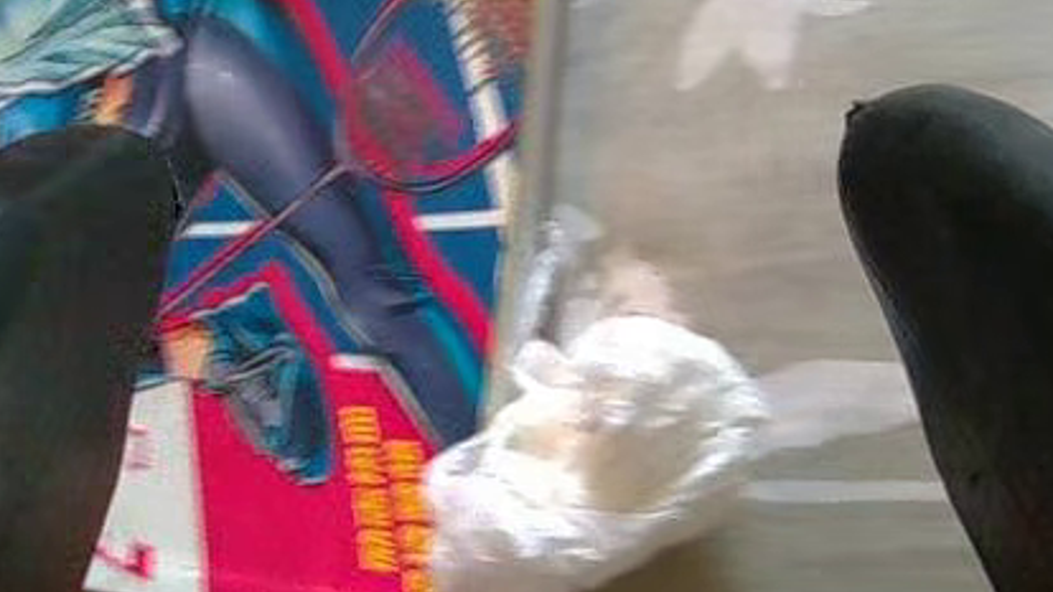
(1) If the image were rotated 180 degrees, which side of the comic book would the white tissue be on, right or left?
Solution: left
(2) If the image were flipped only top to bottom, which side of the white tissue would the comic book be on, right or left?
Solution: left
(3) Suppose the image is a map with north at the bottom. Is the comic book north of the white tissue?
Solution: no
(4) If you scatter-plot the objects' pixel coordinates on matplotlib's default y-up axes without inverting them, which of the white tissue or the comic book is plotted higher?
Solution: the white tissue
